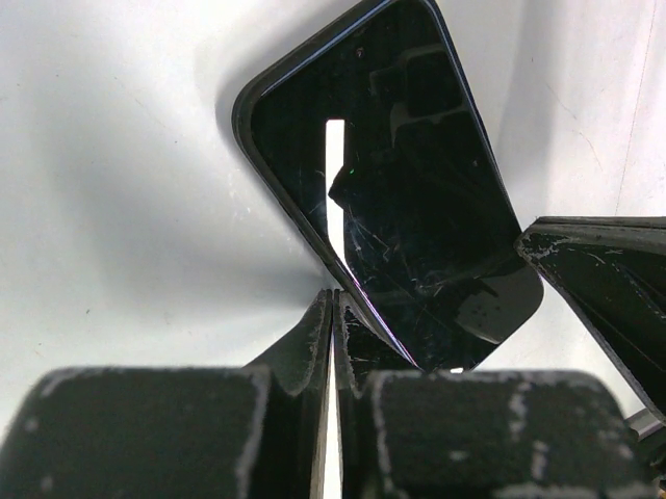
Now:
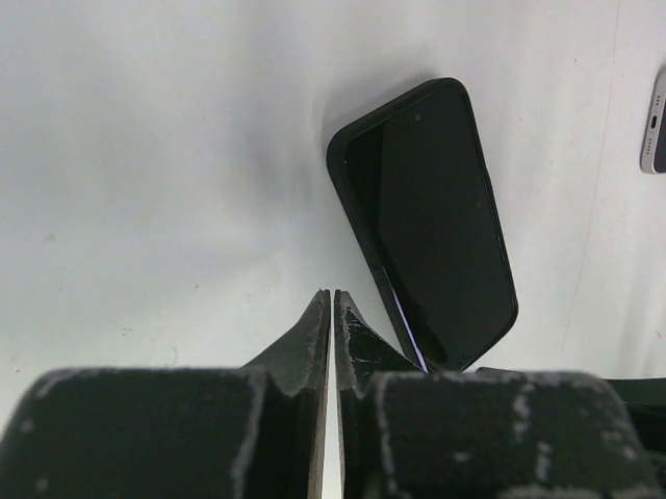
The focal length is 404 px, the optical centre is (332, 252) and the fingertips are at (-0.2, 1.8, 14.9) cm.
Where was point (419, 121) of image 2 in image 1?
[364, 57]
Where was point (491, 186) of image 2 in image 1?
[488, 138]
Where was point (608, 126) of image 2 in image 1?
[647, 63]
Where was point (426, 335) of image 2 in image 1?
[413, 334]
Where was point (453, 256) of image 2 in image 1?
[444, 233]
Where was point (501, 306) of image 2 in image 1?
[519, 288]
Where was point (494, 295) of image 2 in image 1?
[506, 277]
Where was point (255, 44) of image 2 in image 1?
out of view
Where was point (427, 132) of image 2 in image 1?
[380, 69]
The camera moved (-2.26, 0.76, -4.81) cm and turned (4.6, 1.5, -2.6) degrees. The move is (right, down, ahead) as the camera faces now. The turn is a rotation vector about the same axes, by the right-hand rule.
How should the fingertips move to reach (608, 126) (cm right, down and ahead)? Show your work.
Same point in image 1: (647, 63)
Lens distortion: small
With the camera's turn undone = (647, 63) rotated by (-4.6, -1.5, 2.6) degrees = (628, 118)
Disparity in x = 628 − 608 = 20 px
Pixels from centre = 628 − 332 = 296 px
Depth = (focal length × move right − pixels from centre × move ahead) ÷ disparity = (404 × (-2.26) − 296 × (-4.81)) ÷ 20 = (-913.04 − (-1423.76)) ÷ 20 = 510.72 ÷ 20 = 25.5 cm
Right of the camera ≈ 17.8 cm
Down from the camera ≈ -8.1 cm
Offset = (right, down, depth) − fingertips = (17.8, -8.1, 25.5) − (-0.2, 1.8, 14.9) = (18.0, -9.9, 10.6) cm
Is that point where the fingertips would close? no
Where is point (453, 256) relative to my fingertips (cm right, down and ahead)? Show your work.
Same point in image 1: (444, 233)
Lens distortion: small
With the camera's turn undone = (444, 233) rotated by (-4.6, -1.5, 2.6) degrees = (433, 270)
Disparity in x = 433 − 453 = -20 px
Pixels from centre = 433 − 332 = 101 px
Depth = (focal length × move right − pixels from centre × move ahead) ÷ disparity = (404 × (-2.26) − 101 × (-4.81)) ÷ (-20) = (-913.04 − (-485.81)) ÷ (-20) = -427.23 ÷ (-20) = 21.4 cm
Right of the camera = (x − centre x) × depth ÷ focal length = (453 − 332) × 21.4 ÷ 404 = 6.4 cm
Down from the camera = (y − centre y) × depth ÷ focal length = (256 − 252) × 21.4 ÷ 404 = 0.2 cm
Offset = (right, down, depth) − fingertips = (6.4, 0.2, 21.4) − (-0.2, 1.8, 14.9) = (6.6, -1.6, 6.5) cm
Is that point where the fingertips would close? no
